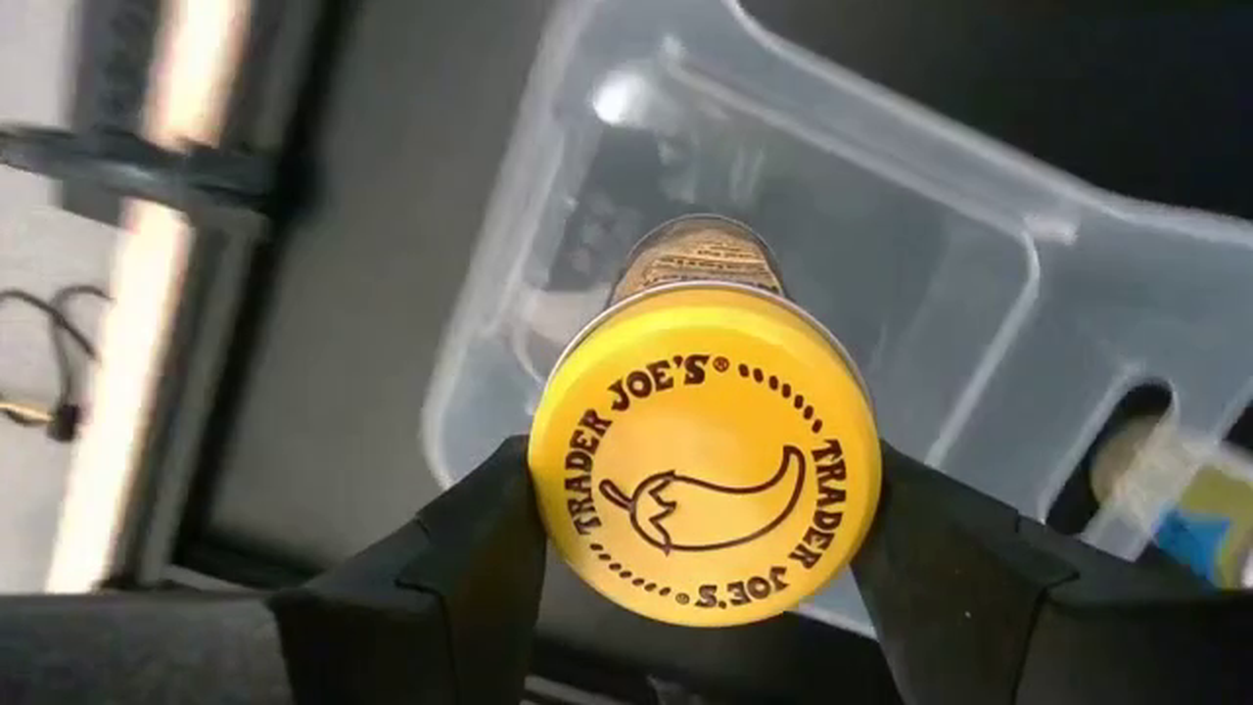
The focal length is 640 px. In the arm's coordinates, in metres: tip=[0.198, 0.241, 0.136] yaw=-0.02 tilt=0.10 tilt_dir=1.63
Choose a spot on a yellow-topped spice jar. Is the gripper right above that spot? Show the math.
Yellow-topped spice jar: pixel (707, 480)
Going straight down, the gripper lands at: (691, 469)
Error right in the image: about 0.000 m
Error up in the image: about 0.009 m
Image right, in the arm's axes = (cos(yaw), sin(yaw)) = (cos(-0.02), sin(-0.02)) = (1.000, -0.020)
Image up, in the arm's axes = (-sin(yaw), cos(yaw)) = (0.020, 1.000)
Move = error right * image right + error up * image up = 0.000 * (1.000, -0.020) + 0.009 * (0.020, 1.000) = (0.000, 0.009) m
Target = tip + move = (0.198, 0.241) + (0.000, 0.009) = (0.198, 0.250) m
Length of the move = sqrt(0.000^2 + 0.009^2) = 0.009 m
Lined up (within 0.02 m)? 0.009 < 0.02, so yes
